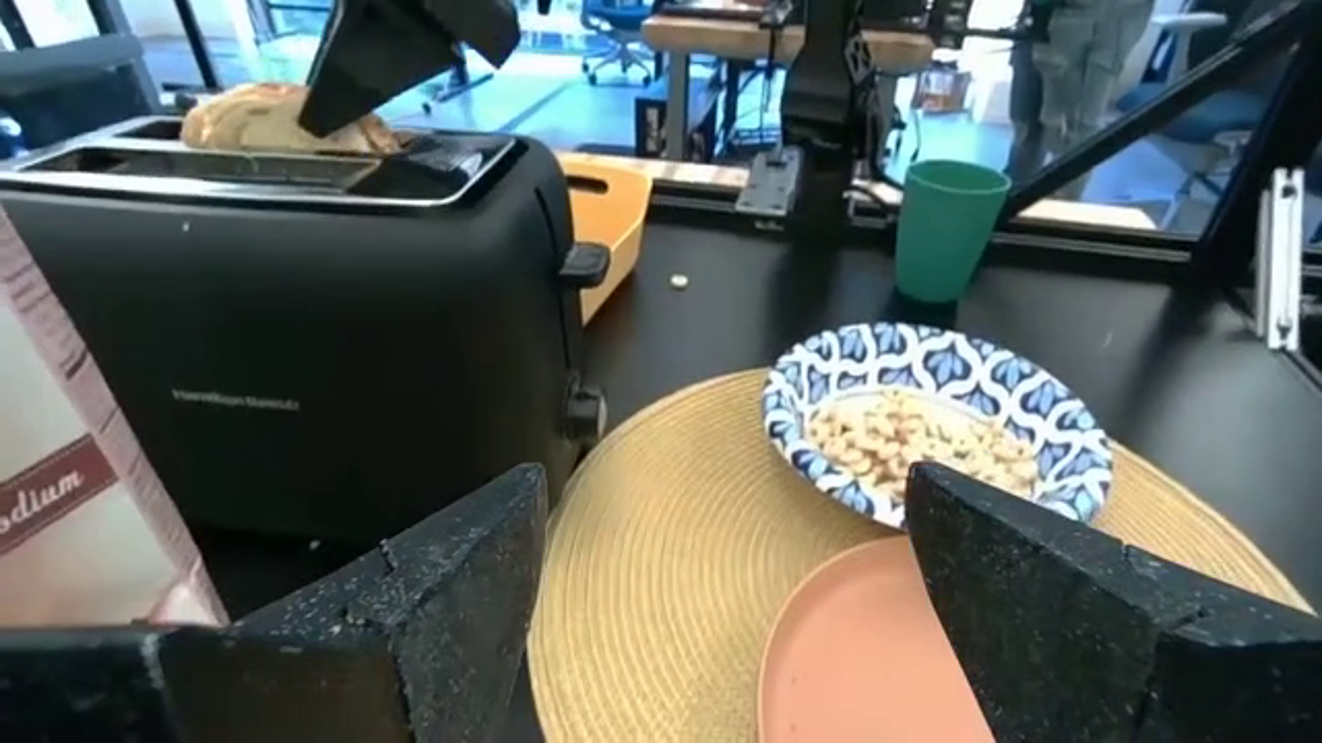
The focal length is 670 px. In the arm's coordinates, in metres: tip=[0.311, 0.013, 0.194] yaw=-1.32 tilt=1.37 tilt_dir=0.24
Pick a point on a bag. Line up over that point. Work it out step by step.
Bag: at (98, 550)
Going straight down, the gripper lands: below the image
Gap right in the image: about -0.179 m
Gap up in the image: about 0.060 m
Image right, in the arm's axes = (cos(yaw), sin(yaw)) = (cos(-1.32), sin(-1.32)) = (0.248, -0.969)
Image up, in the arm's axes = (-sin(yaw), cos(yaw)) = (0.969, 0.248)
Move = gap right * image right + gap up * image up = -0.179 * (0.248, -0.969) + 0.060 * (0.969, 0.248) = (0.014, 0.188) m
New position = tip + move = (0.311, 0.013) + (0.014, 0.188) = (0.325, 0.201) m
Length of the move = sqrt(0.014^2 + 0.188^2) = 0.189 m
Lined up already (within 0.02 m)? 0.189 >= 0.02, so no
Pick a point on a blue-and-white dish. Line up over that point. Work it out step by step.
Blue-and-white dish: at (856, 360)
Going straight down, the gripper lands: below the image
Gap right in the image: about 0.119 m
Gap up in the image: about 0.295 m
Image right, in the arm's axes = (cos(yaw), sin(yaw)) = (cos(-1.32), sin(-1.32)) = (0.248, -0.969)
Image up, in the arm's axes = (-sin(yaw), cos(yaw)) = (0.969, 0.248)
Move = gap right * image right + gap up * image up = 0.119 * (0.248, -0.969) + 0.295 * (0.969, 0.248) = (0.315, -0.042) m
New position = tip + move = (0.311, 0.013) + (0.315, -0.042) = (0.626, -0.029) m
Length of the move = sqrt(0.315^2 + (-0.042)^2) = 0.318 m
Lined up already (within 0.02 m)? 0.318 >= 0.02, so no
